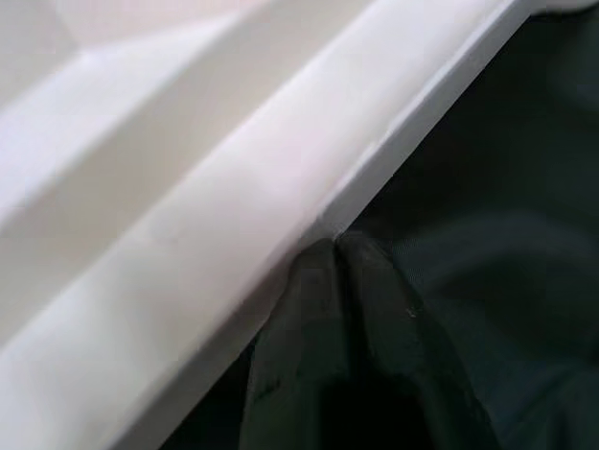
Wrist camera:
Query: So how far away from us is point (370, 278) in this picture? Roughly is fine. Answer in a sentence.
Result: Point (370, 278) lies at roughly 7 centimeters from the camera.
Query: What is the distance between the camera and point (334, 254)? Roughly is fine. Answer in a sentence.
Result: From the lens, point (334, 254) is about 8 centimeters away.
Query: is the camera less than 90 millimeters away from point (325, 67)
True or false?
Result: false
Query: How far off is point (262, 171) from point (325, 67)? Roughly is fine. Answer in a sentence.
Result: The Euclidean distance from point (325, 67) to point (262, 171) measures 6 centimeters.
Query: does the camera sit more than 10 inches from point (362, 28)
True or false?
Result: false
